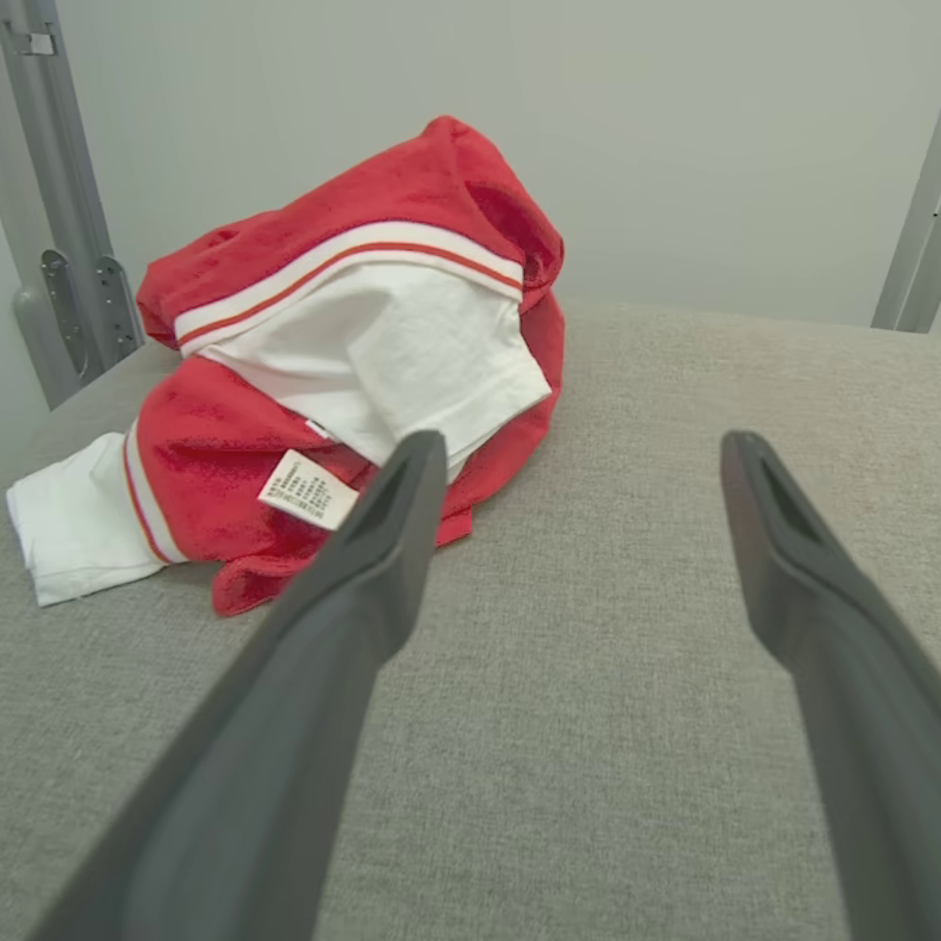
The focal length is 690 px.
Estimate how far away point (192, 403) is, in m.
0.248
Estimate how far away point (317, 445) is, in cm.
25.9
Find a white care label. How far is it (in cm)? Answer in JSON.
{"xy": [303, 490], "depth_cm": 24.9}
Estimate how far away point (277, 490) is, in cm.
24.2
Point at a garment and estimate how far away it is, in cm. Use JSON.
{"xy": [359, 315], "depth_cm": 25.2}
